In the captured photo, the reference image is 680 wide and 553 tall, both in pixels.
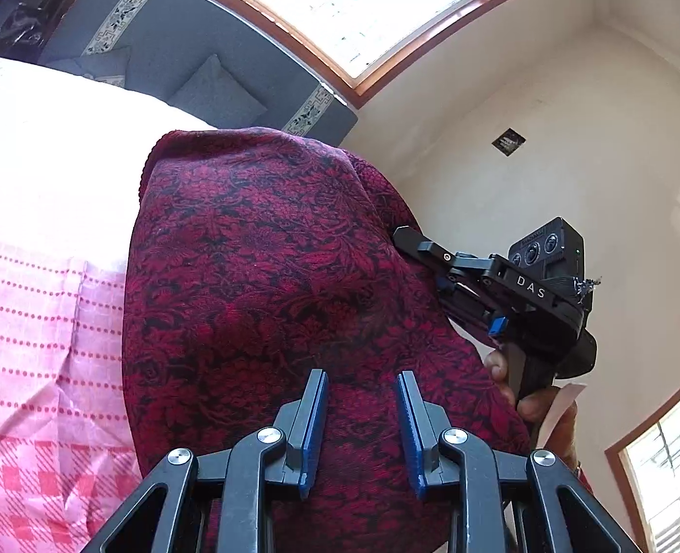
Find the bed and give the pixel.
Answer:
[40,174]

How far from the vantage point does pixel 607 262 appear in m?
1.166

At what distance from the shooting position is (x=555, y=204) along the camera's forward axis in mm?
1422

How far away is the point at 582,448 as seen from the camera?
102.1 cm

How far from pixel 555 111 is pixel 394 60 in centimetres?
116.1

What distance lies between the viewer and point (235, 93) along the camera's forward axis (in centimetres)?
98.3

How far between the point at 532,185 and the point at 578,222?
37.2cm

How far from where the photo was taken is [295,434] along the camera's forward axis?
8.7 cm

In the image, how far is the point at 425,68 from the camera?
1483mm

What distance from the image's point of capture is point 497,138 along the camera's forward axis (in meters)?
1.722

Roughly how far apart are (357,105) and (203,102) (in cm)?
94.1

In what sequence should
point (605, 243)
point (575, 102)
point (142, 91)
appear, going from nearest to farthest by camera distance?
point (142, 91) < point (605, 243) < point (575, 102)

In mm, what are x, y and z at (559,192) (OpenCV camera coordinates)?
(1300, -535, 1409)

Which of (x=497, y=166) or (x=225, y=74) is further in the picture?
(x=497, y=166)

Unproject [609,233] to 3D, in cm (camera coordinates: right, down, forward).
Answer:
(149.9, -28.0, 117.5)

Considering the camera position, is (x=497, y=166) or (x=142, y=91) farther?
(x=497, y=166)

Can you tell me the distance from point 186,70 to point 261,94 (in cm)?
36.0

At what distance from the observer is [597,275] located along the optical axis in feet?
3.933
